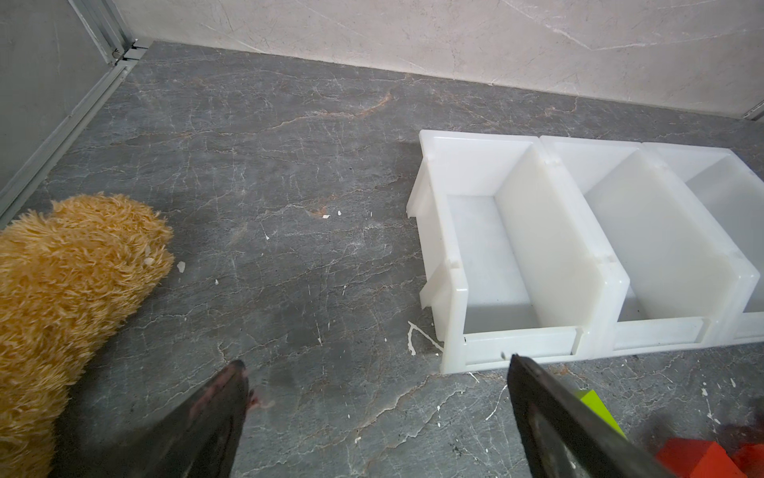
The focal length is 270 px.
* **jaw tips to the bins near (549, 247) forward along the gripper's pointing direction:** 138 mm
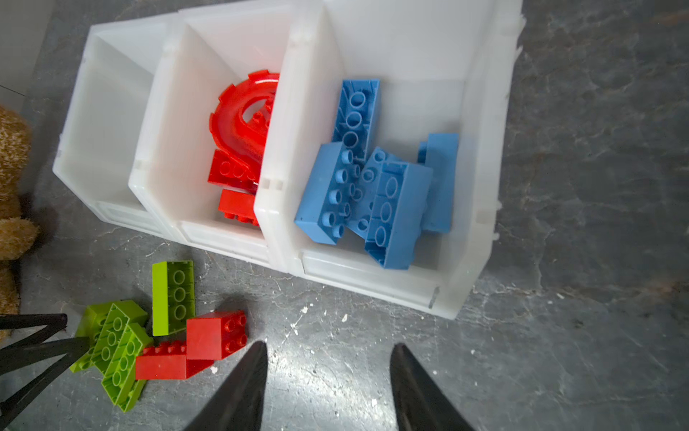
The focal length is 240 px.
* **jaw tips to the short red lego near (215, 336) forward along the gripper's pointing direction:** 76 mm
